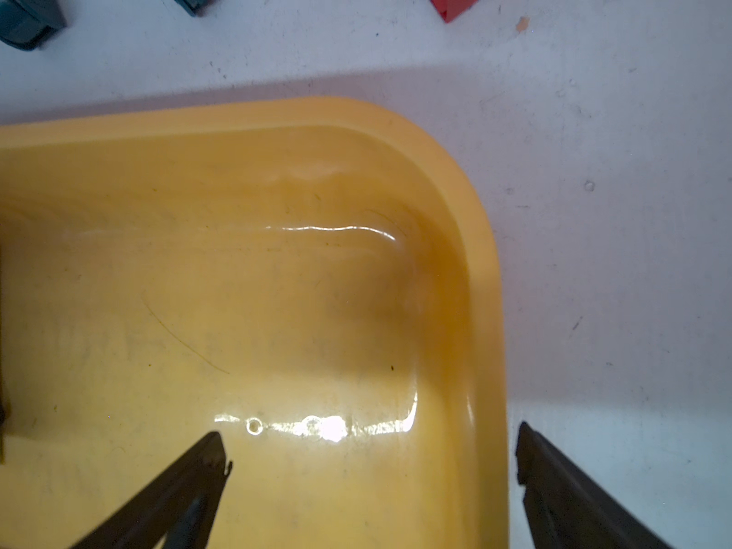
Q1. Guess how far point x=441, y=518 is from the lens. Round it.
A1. approximately 15 cm

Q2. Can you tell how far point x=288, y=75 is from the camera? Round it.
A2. approximately 17 cm

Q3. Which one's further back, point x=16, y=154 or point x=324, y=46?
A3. point x=324, y=46

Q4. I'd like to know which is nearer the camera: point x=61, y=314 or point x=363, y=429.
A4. point x=363, y=429

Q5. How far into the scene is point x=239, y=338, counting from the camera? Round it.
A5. approximately 17 cm

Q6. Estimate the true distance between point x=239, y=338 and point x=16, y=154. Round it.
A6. approximately 11 cm

